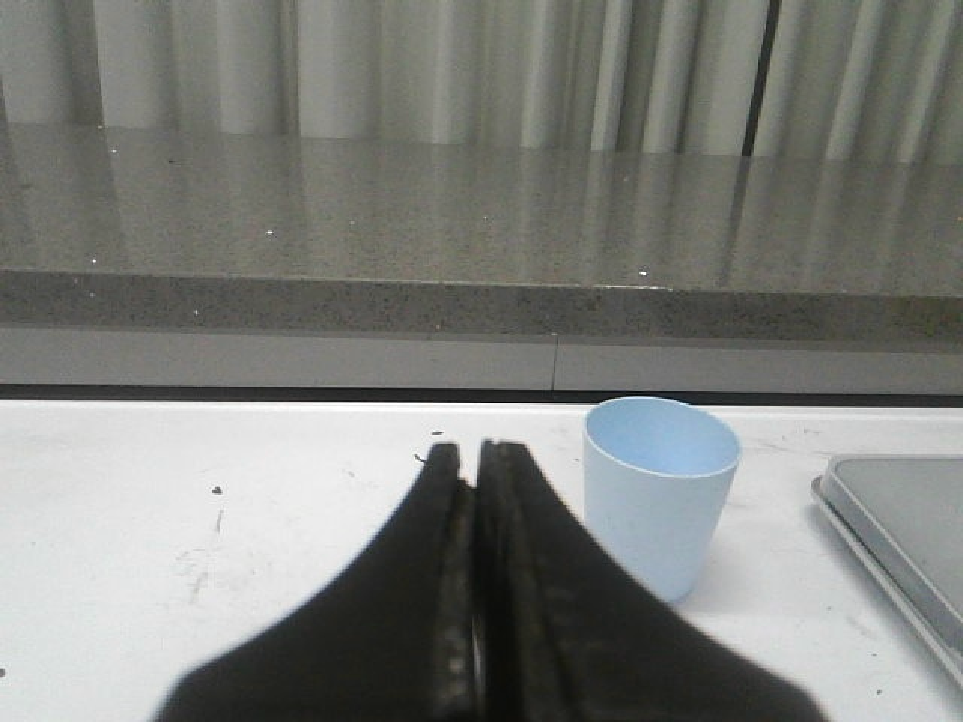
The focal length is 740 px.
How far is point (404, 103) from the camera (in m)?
1.11
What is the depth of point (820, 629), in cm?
36.0
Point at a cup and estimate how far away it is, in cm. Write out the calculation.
Position in the image: (661, 488)
Edge pixels: (583, 469), (719, 518)
Apparent span = sqrt((719 - 583)^2 + (518 - 469)^2) = 145 px
True span: about 6.7 cm
Depth = focal length * true span / apparent span = 740 * 6.7 / 145 = 34.2 cm
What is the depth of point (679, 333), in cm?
54.5
